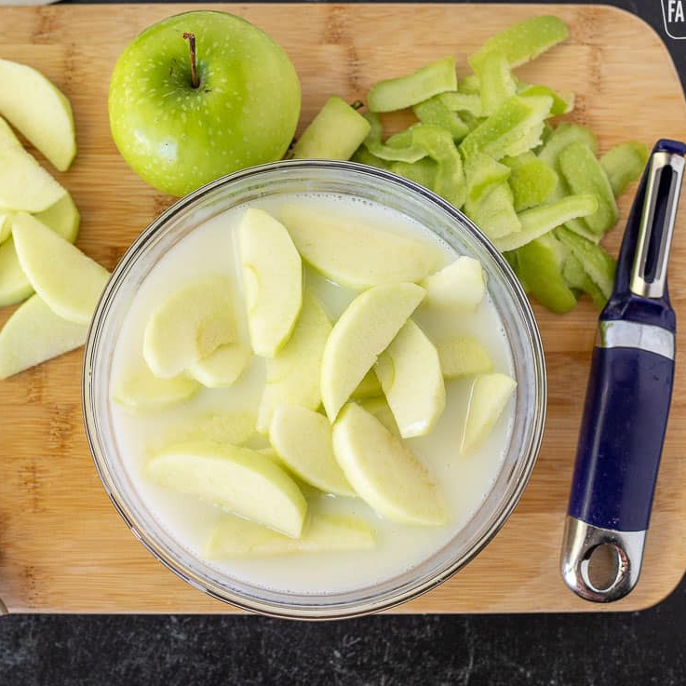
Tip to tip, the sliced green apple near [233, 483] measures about 0.061 m.
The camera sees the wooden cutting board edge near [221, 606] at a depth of 0.518 m.
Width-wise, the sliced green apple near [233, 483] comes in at 0.025 m.
